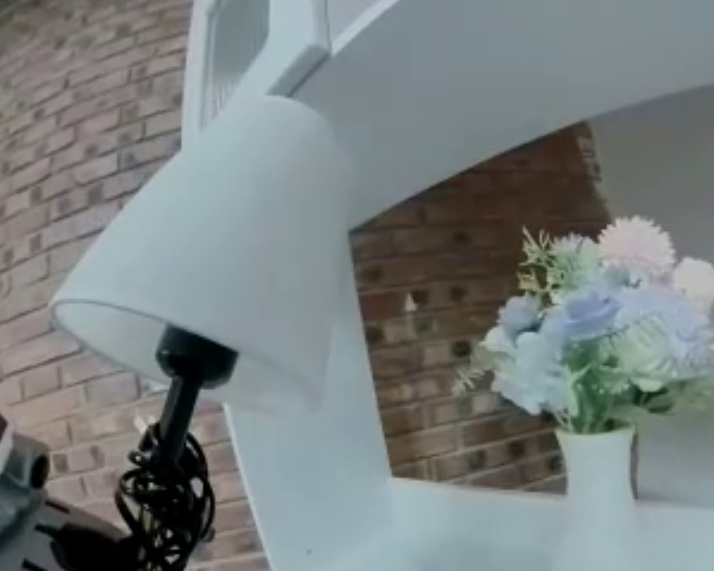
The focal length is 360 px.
### depth from camera for the surface at (256, 457)
Tell me briefly.
It's about 42.1cm away.

### The surface at (247, 287) vs the surface at (569, 452): is the first one farther from the camera?
no

### How far back from the lens is the surface at (285, 302)? Tell me briefly.
Depth: 16.9cm.

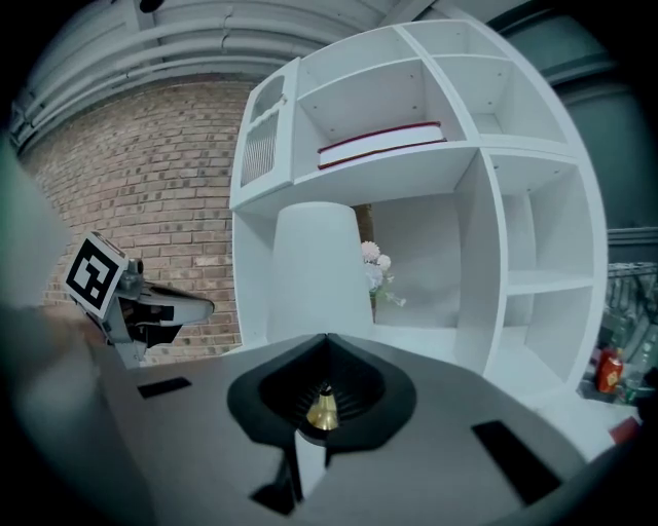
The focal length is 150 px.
### depth from camera for the surface at (400, 138)
Tell me briefly.
It's about 23.6cm away.

### The surface at (340, 194) vs the surface at (458, 171): is the first one farther from the camera?
yes

### How far back from the lens is the surface at (381, 154)? Tell me briefly.
Depth: 25.6cm.

